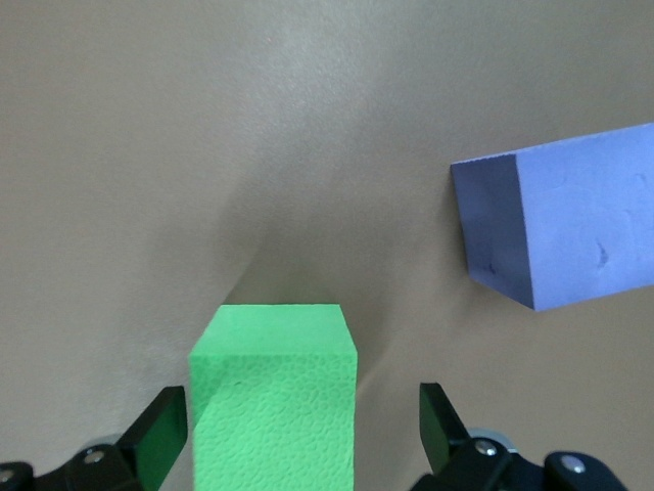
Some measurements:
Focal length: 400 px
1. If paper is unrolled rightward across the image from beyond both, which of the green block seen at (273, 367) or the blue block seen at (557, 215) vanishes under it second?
the blue block
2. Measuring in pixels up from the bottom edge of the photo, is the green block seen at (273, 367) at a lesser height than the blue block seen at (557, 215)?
yes
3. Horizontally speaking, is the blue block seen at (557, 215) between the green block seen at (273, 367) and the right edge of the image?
yes
